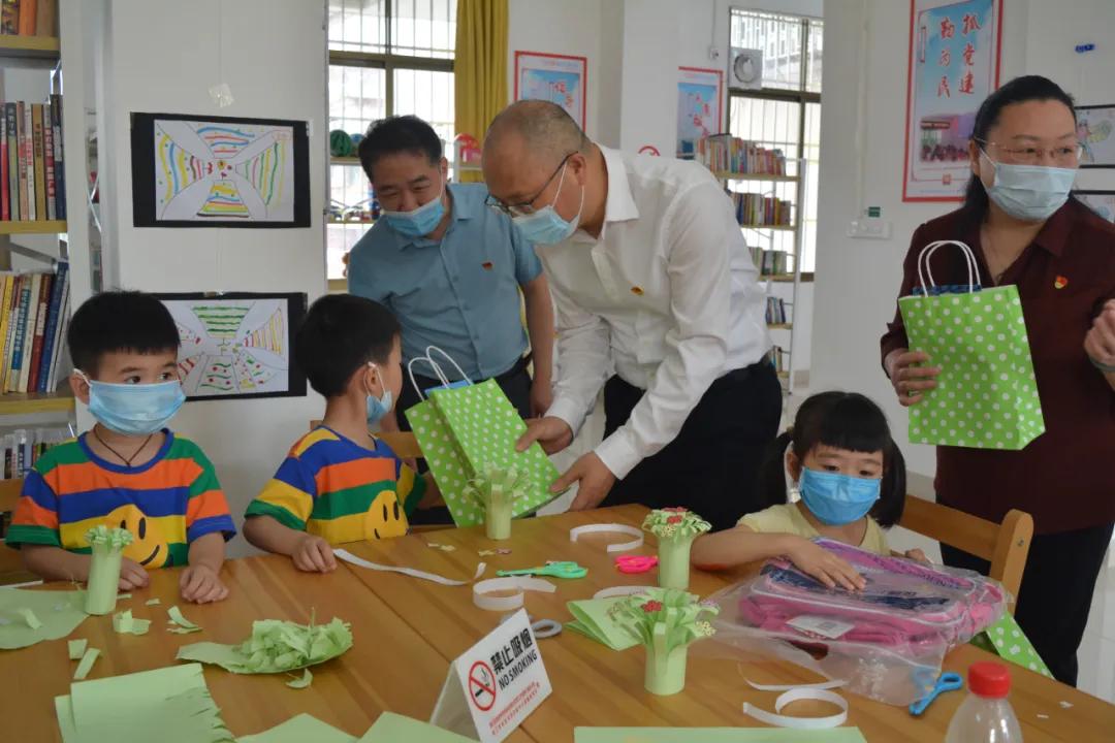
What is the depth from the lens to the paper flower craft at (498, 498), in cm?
189.2
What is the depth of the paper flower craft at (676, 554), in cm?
159.0
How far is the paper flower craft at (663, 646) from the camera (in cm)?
123.9
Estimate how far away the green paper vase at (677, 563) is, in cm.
160.4
